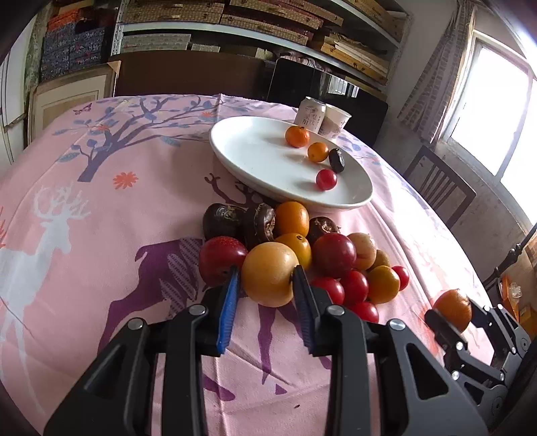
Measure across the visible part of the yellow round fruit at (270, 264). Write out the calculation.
True size ≈ 3.9 cm
Edges: (263, 305), (274, 242)
Size in pixels = sqrt((274 - 263)^2 + (305 - 242)^2) = 64 px
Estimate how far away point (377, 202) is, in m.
0.316
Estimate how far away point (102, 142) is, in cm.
23.6
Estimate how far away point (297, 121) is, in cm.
45.2
